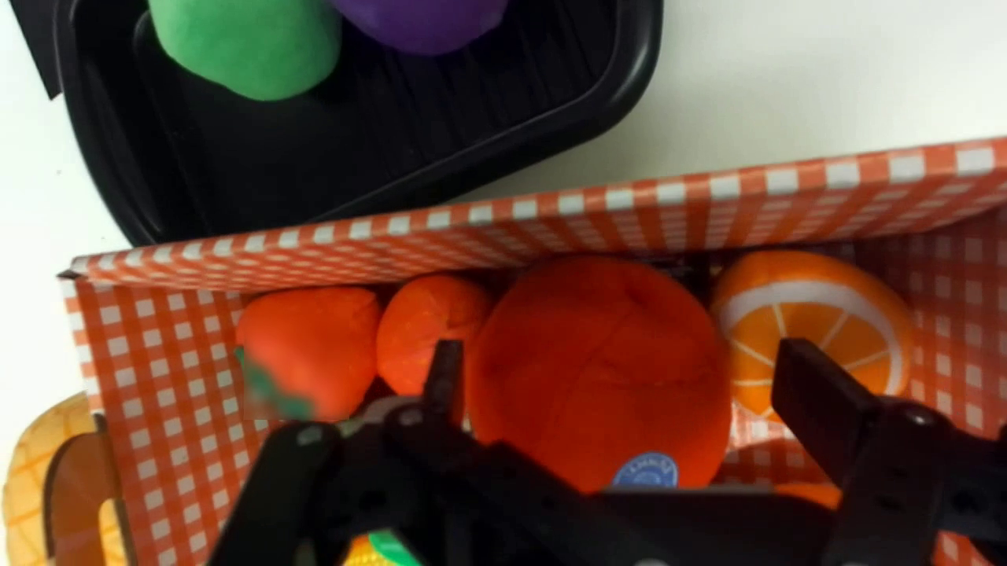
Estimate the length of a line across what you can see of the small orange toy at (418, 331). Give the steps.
True size ~ 4.5 cm
Opposite edges: (379, 374), (467, 279)
Size in the image = sqrt((467 - 379)**2 + (374 - 279)**2) = 129 px
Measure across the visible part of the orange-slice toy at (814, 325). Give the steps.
True size ~ 5.2 cm
Opposite edges: (728, 345), (906, 305)
Size in the image = sqrt((906 - 728)**2 + (345 - 305)**2) = 182 px
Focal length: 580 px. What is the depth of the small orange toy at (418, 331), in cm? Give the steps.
Depth = focal length * true size / size in the image = 580 * 4.5 / 129 = 20.2 cm
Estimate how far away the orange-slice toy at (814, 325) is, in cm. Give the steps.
Depth = focal length * true size / size in the image = 580 * 5.2 / 182 = 16.6 cm
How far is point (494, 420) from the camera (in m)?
0.162
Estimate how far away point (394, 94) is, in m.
0.240
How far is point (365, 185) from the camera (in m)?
0.251
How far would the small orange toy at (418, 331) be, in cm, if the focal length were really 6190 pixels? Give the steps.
Depth = focal length * true size / size in the image = 6190 * 4.5 / 129 = 215.9 cm
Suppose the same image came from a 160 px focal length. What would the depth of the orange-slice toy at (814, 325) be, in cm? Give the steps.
Depth = focal length * true size / size in the image = 160 * 5.2 / 182 = 4.6 cm
